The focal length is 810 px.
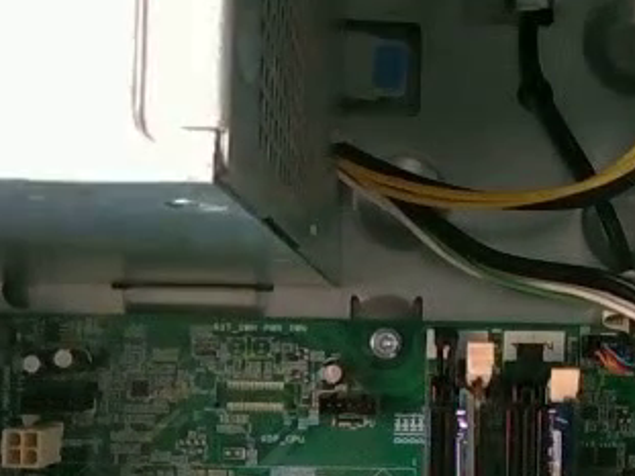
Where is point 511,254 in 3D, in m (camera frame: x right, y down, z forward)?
(0.052, 0.004, 0.213)

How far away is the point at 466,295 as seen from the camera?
8.67 inches

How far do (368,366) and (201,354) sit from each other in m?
0.045

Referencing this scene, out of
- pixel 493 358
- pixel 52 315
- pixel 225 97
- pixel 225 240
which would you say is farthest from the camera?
pixel 52 315

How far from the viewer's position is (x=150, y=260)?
6.52 inches

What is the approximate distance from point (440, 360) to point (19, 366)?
4.35 inches

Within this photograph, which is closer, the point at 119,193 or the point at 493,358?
the point at 119,193

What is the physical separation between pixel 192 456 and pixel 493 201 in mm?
103

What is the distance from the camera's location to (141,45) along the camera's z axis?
0.260 ft

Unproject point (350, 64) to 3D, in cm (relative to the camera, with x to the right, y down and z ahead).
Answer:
(1.0, -4.8, 23.4)

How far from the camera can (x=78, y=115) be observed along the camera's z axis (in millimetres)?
79

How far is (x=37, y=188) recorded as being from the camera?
85mm

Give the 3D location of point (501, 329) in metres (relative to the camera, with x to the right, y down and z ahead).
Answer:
(0.049, 0.024, 0.210)

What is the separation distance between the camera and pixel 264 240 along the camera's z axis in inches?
4.86

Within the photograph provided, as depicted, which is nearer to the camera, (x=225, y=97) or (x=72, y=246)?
(x=225, y=97)

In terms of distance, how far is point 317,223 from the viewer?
0.538 feet

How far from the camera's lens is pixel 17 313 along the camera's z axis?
0.224 metres

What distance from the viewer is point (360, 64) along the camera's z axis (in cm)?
23.4

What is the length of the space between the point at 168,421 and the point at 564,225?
0.120m

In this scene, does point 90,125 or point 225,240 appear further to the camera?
point 225,240

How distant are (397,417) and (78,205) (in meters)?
0.135

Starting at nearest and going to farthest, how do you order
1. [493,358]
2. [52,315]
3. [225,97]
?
[225,97]
[493,358]
[52,315]

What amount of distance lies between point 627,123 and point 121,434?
163mm
